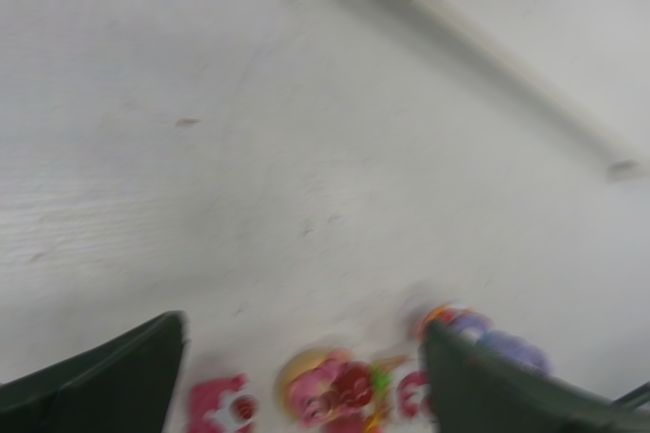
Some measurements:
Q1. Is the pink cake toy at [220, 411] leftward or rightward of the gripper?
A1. left

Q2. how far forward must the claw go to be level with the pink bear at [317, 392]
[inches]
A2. 1.9

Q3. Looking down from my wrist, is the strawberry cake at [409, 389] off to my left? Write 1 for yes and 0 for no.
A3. 0

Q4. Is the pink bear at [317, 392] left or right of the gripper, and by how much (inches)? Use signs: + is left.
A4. -0.2

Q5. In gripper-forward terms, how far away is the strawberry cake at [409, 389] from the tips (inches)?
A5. 2.6

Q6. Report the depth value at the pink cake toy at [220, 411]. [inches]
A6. 9.9

